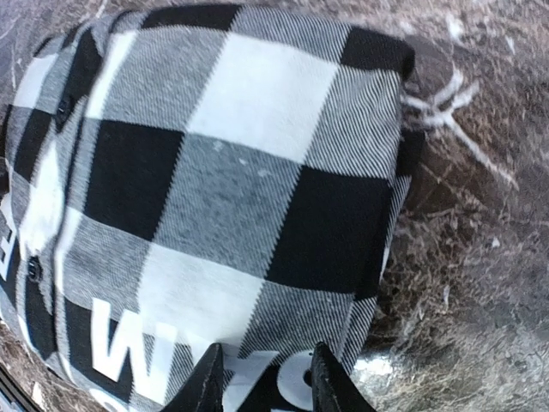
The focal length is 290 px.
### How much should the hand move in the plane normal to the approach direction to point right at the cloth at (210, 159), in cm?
Go 1.8 cm to the left and 6.2 cm up.

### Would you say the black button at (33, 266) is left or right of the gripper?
The answer is left.

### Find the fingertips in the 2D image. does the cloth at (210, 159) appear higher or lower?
The cloth at (210, 159) is higher in the 2D image.

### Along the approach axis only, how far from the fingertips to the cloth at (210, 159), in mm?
25 mm or so.

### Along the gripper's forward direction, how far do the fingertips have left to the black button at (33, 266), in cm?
It's 1.9 cm.

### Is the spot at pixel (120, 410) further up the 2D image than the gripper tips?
No.

